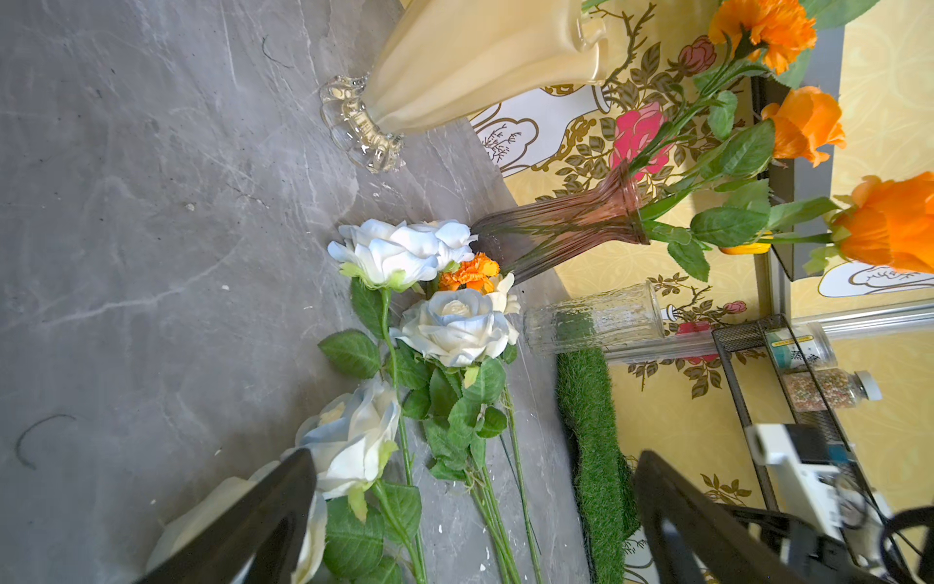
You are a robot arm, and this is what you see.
Relative to the claw's center line in the wrist camera, how far up or down is the cream vase @ (469, 66)?
Answer: up: 113 millimetres
How far forward of the tool tip is the cream vase @ (469, 66), along the tool axis?
Answer: ~217 millimetres
